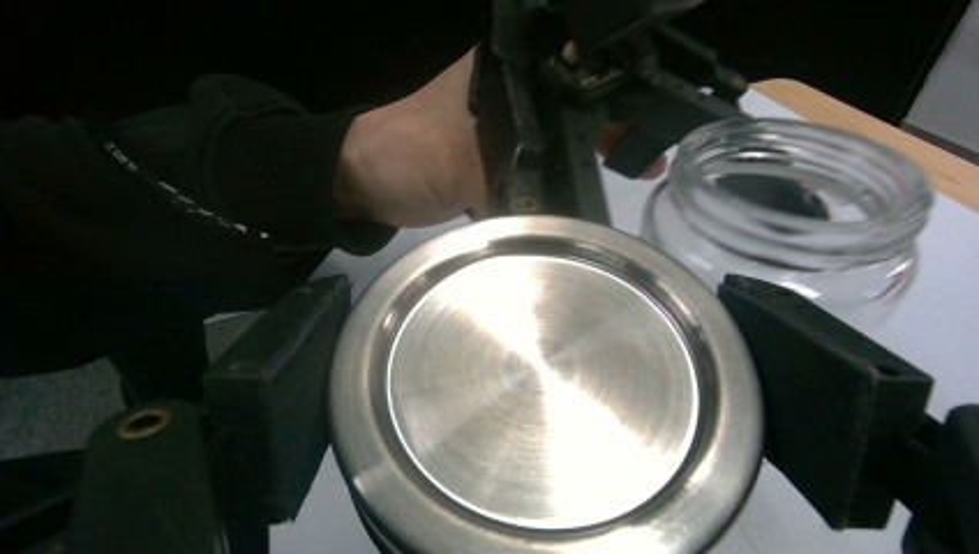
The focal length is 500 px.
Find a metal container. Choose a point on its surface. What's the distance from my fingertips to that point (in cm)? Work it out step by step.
Where the fingertips would meet: at (528, 305), depth ≈ 11.2 cm
Metal container: at (546, 402), depth ≈ 7.3 cm
Ahead = object depth − fingertip depth = 7.3 − 11.2 = -3.9 cm
Right of the fingertips ≈ 0.0 cm
Down from the fingertips ≈ 1.2 cm
Distance = √(ahead² + right² + down²) = √((-3.9)² + 0.0² + 1.2²) = 4.1 cm
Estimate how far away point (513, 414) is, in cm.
7.2
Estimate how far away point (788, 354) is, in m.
0.075
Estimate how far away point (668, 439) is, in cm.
7.0
